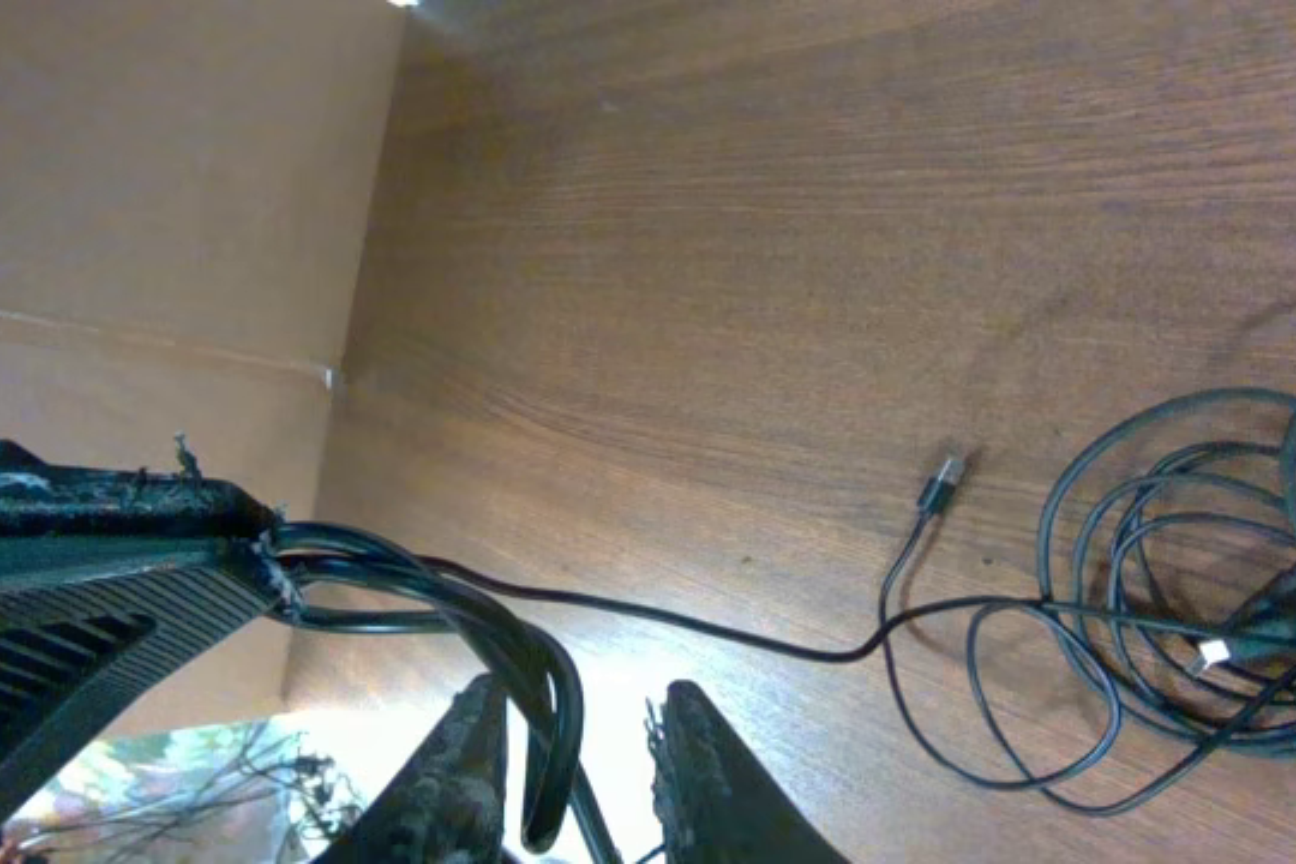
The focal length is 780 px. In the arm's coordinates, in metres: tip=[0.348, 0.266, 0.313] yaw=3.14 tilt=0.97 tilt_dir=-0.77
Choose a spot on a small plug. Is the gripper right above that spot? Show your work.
Small plug: at (942, 483)
Spot straight below the gripper: (1158, 621)
Error right in the picture: about -0.084 m
Error up in the picture: about 0.062 m
Picture right, in the arm's axes = (cos(yaw), sin(yaw)) = (cos(3.14), sin(3.14)) = (-1.000, 0.002)
Picture up, in the arm's axes = (-sin(yaw), cos(yaw)) = (-0.002, -1.000)
Move = error right * picture right + error up * picture up = -0.084 * (-1.000, 0.002) + 0.062 * (-0.002, -1.000) = (0.084, -0.062) m
Target = tip + move = (0.348, 0.266) + (0.084, -0.062) = (0.432, 0.204) m
Distance to move = sqrt(0.084^2 + (-0.062)^2) = 0.104 m
Lined up (within 0.02 m)? 0.104 >= 0.02, so no
